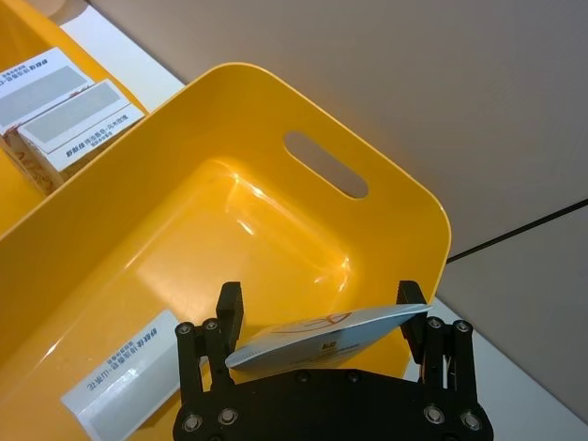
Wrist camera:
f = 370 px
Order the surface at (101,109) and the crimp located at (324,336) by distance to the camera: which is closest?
crimp located at (324,336)
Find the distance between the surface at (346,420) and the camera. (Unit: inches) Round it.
4
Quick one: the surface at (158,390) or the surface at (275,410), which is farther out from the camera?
surface at (158,390)
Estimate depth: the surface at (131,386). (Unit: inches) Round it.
7
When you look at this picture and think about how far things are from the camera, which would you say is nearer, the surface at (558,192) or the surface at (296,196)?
surface at (558,192)
